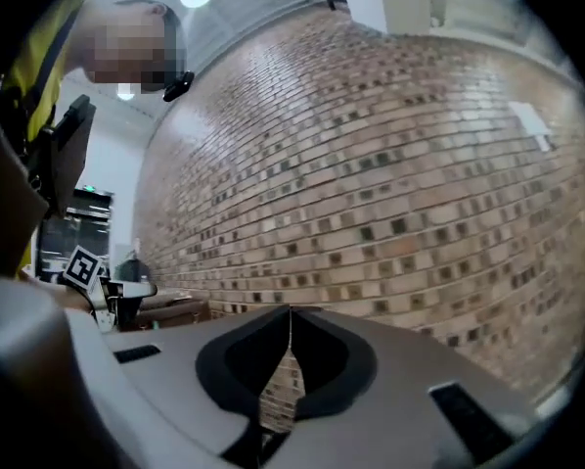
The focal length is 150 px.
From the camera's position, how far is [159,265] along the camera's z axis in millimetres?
1207

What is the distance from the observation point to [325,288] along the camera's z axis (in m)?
0.49

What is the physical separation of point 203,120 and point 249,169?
3.435ft

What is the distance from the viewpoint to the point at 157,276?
123.7 cm

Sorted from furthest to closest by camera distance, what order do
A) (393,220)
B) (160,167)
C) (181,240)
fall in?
(160,167), (181,240), (393,220)

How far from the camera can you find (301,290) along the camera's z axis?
20.87 inches

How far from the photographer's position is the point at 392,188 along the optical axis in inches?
16.63

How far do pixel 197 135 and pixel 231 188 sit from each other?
934 millimetres

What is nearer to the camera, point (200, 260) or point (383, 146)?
point (383, 146)

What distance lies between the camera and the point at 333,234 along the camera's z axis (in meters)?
0.50

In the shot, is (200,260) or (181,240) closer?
(200,260)

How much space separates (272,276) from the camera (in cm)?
59.2

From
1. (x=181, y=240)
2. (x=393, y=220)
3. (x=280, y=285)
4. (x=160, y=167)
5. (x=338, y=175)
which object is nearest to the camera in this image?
(x=393, y=220)

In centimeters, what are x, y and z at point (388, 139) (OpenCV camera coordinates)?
(35.6, -34.9, 43.1)

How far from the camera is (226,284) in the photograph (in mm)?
710

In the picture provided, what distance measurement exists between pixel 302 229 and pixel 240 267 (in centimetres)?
36.2

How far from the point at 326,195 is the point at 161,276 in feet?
5.53

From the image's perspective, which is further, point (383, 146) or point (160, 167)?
point (160, 167)

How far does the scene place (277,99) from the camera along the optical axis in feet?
2.24

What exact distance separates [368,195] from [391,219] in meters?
0.11

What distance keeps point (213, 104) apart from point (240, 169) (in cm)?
108.5

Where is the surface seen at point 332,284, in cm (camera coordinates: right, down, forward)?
(13.6, 17.2, 48.4)

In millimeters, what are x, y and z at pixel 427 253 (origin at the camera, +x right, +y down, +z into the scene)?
(417, 58, 360)
